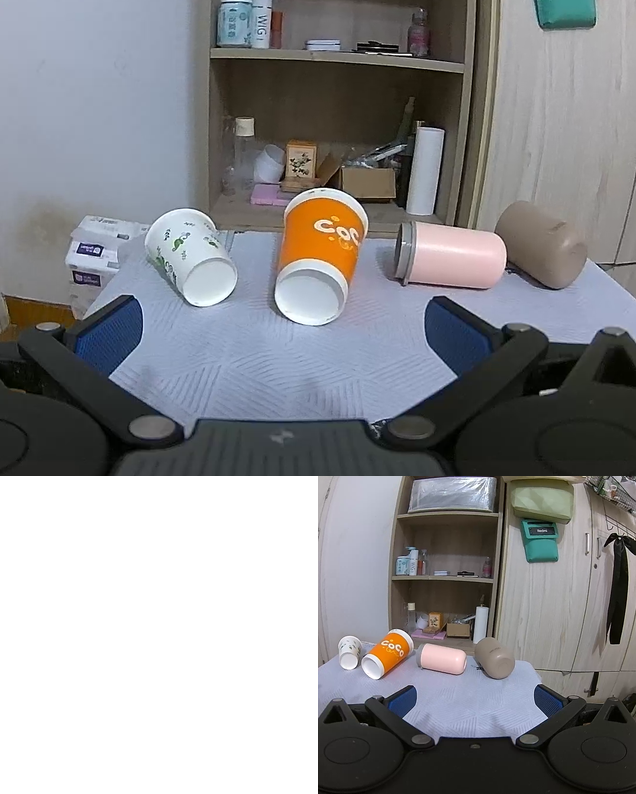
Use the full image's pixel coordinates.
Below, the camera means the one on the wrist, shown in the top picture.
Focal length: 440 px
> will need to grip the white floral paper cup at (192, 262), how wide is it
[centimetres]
6.3 cm, roughly.
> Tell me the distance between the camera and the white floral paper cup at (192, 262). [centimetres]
Depth: 36.9 cm.
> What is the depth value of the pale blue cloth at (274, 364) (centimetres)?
31.5 cm.
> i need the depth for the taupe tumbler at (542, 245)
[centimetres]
It's roughly 42.0 cm from the lens.
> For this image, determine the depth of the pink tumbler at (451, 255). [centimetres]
Roughly 41.5 cm.
